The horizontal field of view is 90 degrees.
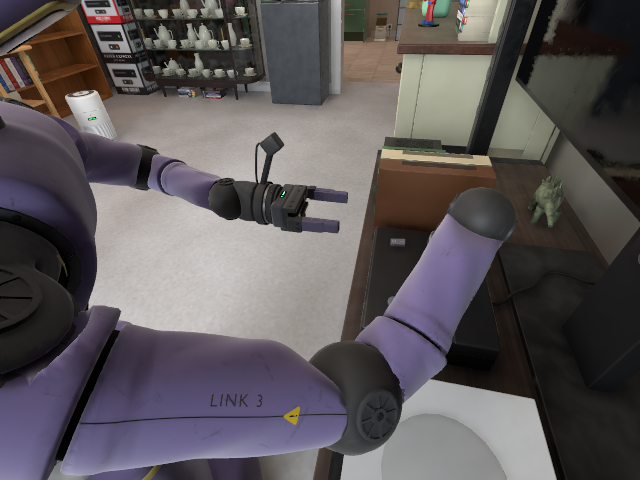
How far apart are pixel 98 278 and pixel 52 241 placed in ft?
4.32

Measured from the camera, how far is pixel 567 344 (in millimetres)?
477

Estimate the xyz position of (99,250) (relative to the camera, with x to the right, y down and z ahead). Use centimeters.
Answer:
(-99.6, 4.7, 144.6)

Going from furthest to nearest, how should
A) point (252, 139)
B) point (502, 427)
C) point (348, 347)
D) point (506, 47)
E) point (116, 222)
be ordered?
point (252, 139), point (116, 222), point (506, 47), point (502, 427), point (348, 347)

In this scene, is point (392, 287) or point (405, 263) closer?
point (392, 287)

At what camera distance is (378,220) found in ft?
2.15

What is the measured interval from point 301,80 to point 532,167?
231.7cm

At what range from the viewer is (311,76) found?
272.2 cm

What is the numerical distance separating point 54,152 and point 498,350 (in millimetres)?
525

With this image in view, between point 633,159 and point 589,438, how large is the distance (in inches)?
12.88

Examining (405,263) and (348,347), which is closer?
(348,347)

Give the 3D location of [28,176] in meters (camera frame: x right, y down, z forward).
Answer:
(-0.188, -0.041, 0.206)

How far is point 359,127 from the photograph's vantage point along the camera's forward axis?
2.46 meters

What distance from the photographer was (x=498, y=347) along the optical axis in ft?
1.40

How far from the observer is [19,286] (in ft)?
0.55

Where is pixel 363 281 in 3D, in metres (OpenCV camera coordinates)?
(0.082, 0.078, 0.601)

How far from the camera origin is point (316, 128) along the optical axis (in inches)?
97.29

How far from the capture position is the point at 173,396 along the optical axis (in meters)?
0.17

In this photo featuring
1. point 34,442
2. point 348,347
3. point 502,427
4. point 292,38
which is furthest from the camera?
point 292,38

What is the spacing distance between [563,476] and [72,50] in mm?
4317

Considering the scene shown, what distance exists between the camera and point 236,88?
3014 mm

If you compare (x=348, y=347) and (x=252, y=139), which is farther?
(x=252, y=139)

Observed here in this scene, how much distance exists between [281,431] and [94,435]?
10.0 centimetres
